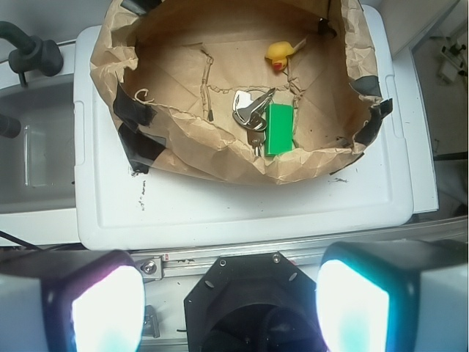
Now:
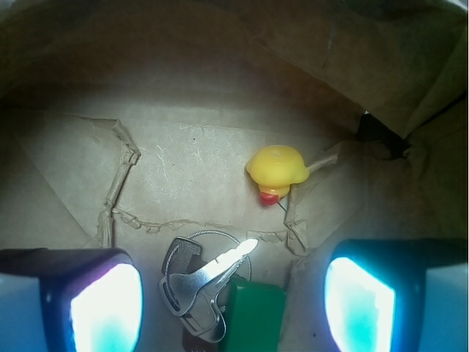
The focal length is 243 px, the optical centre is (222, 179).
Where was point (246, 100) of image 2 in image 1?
[259, 25]
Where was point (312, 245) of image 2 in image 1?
[303, 88]
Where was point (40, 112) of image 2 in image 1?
[161, 47]
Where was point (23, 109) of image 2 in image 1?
[152, 47]
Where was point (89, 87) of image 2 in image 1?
[184, 31]
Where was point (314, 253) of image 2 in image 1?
[304, 92]
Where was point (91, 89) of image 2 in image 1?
[185, 32]
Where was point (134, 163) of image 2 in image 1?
[211, 63]
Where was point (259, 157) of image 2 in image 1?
[270, 48]
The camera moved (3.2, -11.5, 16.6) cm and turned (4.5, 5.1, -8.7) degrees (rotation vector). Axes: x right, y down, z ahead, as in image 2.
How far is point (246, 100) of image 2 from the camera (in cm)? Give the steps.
Match in image 1: (259, 25)
Lens distortion: too large to triangulate
Depth ≈ 15.0 cm
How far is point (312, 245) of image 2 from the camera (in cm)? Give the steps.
Match in image 1: (303, 88)
Lens distortion: small
Corrected for the turn = (303, 88) rotated by (-4.5, -5.1, 8.7) degrees = (289, 122)
Disparity in y = 122 − 245 = -123 px
Pixels from centre = 122 − 179 = -57 px
Depth = (focal length × move down − pixels from centre × move ahead) ÷ disparity = (243 × (-11.5) − (-57) × 16.6) ÷ (-123) = (-2794.5 − (-946.2)) ÷ (-123) = -1848.3 ÷ (-123) = 15.0 cm
